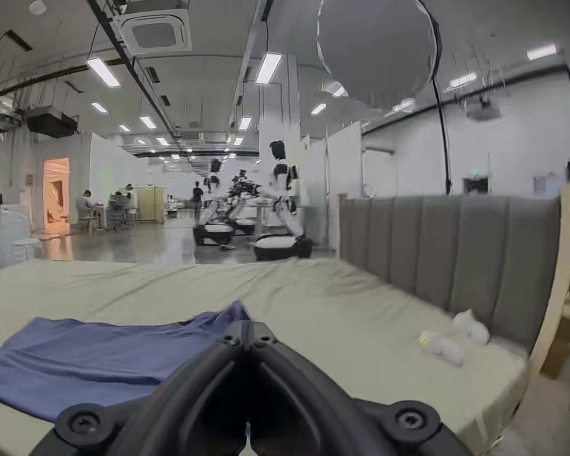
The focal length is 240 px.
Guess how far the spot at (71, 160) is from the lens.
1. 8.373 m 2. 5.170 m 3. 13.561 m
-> 2.
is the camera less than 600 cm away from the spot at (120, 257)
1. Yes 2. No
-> 1.
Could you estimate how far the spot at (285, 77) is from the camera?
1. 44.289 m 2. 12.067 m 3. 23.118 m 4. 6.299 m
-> 4.
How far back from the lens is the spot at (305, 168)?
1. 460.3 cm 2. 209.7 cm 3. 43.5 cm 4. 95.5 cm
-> 1.
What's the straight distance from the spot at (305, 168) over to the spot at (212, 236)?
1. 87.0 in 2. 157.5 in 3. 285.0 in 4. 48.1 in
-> 1.
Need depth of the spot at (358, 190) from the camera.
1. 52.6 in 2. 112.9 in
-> 2.
